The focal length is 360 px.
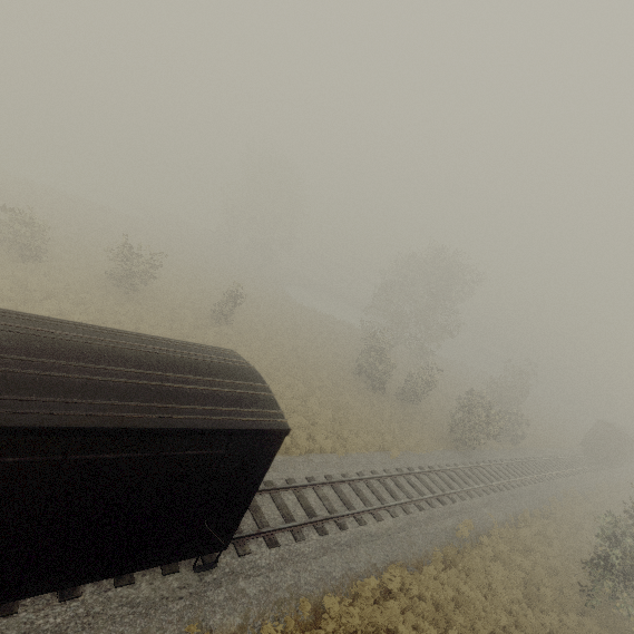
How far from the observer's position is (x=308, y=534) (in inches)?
452

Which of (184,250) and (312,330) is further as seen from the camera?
(184,250)

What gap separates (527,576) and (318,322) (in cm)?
3137

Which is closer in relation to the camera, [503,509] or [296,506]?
[296,506]

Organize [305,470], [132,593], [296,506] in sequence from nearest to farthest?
[132,593] → [296,506] → [305,470]

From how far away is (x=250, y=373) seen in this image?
28.3 feet

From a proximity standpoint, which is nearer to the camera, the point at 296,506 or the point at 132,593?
the point at 132,593

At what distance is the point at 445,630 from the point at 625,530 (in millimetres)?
12367

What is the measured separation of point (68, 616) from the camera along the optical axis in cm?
679

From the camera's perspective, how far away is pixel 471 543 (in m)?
15.9

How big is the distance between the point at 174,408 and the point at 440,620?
1210 centimetres

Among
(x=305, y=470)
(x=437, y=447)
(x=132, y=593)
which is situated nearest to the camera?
(x=132, y=593)

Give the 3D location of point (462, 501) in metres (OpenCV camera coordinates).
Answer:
(7.64, 9.72, 18.25)

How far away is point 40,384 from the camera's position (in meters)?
5.24

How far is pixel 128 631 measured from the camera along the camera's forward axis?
23.3ft

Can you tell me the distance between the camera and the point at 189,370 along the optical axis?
7.46 m

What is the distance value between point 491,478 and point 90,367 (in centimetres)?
2475

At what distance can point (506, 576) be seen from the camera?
48.6 ft

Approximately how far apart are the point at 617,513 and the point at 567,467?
496 cm

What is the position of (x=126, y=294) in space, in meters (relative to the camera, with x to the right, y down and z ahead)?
(-12.80, -1.43, 24.02)
